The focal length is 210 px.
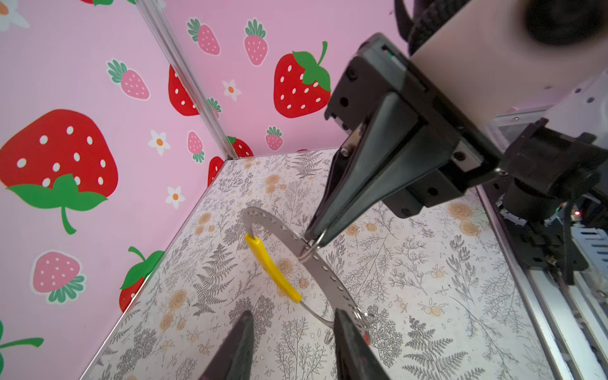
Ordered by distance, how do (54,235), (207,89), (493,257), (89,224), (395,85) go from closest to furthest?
1. (395,85)
2. (493,257)
3. (54,235)
4. (89,224)
5. (207,89)

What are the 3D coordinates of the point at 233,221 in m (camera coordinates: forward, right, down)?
(0.570, -0.166, 0.056)

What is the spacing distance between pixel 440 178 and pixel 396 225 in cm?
31.7

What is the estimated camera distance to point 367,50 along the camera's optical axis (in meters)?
0.116

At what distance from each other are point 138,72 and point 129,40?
0.067 m

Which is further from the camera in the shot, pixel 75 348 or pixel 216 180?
pixel 216 180

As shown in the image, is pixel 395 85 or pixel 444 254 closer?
pixel 395 85

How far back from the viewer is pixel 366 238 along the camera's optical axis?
425 mm

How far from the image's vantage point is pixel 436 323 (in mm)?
306

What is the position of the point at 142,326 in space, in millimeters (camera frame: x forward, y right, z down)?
(438, -315, 245)

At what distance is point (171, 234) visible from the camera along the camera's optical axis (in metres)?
0.620

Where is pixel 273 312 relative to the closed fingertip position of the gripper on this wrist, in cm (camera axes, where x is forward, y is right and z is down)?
(28.7, -3.8, 13.8)

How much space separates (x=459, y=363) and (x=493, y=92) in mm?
322

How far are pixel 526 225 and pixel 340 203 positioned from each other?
428 millimetres

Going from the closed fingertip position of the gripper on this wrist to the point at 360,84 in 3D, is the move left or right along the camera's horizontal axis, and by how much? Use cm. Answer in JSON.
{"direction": "right", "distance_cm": 3.9}

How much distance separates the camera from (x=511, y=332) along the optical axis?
0.278 meters

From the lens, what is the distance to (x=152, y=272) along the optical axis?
1.790 feet

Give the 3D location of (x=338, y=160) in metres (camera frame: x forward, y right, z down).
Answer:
(0.151, 0.031, -0.026)

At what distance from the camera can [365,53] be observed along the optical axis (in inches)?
4.50

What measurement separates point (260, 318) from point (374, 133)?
371mm

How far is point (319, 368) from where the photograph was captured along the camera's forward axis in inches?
12.18

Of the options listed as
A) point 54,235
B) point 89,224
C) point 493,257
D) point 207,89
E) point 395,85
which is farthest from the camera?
point 207,89

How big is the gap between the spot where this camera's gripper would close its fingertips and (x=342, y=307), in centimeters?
5.3

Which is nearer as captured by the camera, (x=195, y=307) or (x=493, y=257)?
(x=493, y=257)

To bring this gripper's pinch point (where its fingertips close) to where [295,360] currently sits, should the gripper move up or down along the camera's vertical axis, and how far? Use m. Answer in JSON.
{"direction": "down", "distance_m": 0.178}

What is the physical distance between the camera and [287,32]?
53.2cm

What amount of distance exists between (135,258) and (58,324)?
16.0 centimetres
